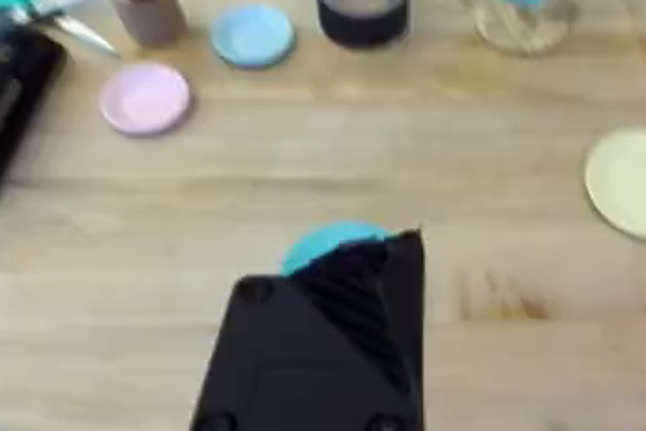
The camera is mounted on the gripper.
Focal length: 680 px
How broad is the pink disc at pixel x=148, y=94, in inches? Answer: 3.2 in
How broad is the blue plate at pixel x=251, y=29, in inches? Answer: 3.2 in
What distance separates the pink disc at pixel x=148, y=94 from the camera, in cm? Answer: 64.8 cm
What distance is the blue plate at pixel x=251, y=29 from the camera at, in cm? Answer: 69.6 cm
